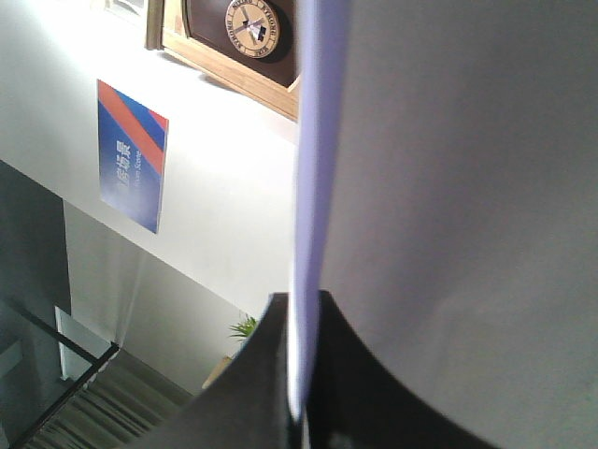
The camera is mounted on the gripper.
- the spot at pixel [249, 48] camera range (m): 1.2
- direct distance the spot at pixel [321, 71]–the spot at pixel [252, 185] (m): 1.4
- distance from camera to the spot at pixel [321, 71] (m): 0.1
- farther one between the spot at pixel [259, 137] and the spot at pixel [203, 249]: spot at pixel [203, 249]
